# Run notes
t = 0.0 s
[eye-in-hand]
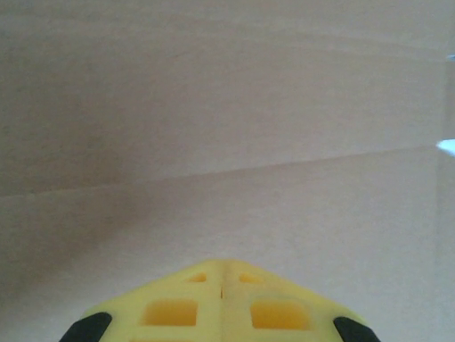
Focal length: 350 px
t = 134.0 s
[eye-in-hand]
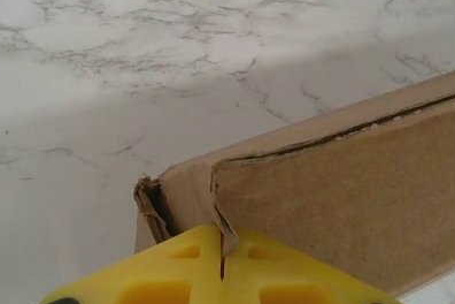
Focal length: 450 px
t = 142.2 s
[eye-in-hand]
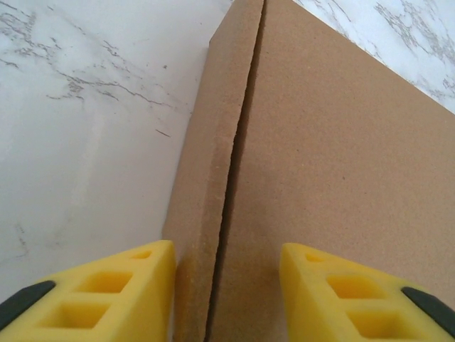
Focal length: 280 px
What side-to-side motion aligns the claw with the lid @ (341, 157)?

Right: 0.049 m.

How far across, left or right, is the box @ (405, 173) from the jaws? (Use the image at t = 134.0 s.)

Right: 0.049 m.

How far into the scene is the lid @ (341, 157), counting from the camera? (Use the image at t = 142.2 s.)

0.123 m.

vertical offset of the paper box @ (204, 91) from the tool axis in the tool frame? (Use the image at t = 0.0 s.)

Up: 0.037 m.

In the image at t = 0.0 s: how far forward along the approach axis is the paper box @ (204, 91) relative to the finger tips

0.049 m.

